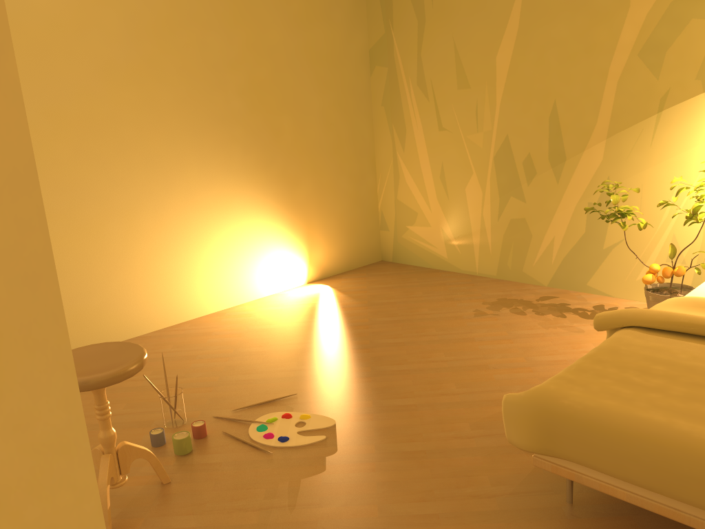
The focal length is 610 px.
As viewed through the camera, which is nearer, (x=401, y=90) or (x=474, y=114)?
(x=474, y=114)

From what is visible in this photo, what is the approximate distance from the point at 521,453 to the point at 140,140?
288 cm

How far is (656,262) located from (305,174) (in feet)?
8.37

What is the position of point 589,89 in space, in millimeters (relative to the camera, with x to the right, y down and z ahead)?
(1495, -1100, 3849)

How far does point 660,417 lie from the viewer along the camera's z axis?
1673 mm

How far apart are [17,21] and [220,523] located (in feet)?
9.26

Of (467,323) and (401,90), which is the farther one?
(401,90)

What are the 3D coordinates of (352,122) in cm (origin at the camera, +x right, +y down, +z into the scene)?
(0, -117, 505)

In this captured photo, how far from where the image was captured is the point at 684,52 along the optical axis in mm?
3426

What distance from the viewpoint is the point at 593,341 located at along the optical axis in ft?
10.9

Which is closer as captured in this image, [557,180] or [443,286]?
[557,180]

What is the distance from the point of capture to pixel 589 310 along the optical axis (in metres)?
3.81

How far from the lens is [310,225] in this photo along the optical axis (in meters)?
4.86

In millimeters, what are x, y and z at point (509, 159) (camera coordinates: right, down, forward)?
(1123, -749, 4358)

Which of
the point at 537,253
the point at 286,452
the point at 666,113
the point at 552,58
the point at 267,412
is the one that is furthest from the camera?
the point at 537,253

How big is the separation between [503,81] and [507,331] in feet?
5.95

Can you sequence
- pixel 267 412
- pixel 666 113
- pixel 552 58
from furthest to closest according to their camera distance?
pixel 552 58 > pixel 666 113 > pixel 267 412

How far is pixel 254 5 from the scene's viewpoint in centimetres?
426

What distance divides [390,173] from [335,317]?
1.67m

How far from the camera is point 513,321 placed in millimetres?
3725

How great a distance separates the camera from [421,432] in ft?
8.25

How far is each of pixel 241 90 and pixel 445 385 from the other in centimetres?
255

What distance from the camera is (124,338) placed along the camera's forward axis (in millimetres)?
3892
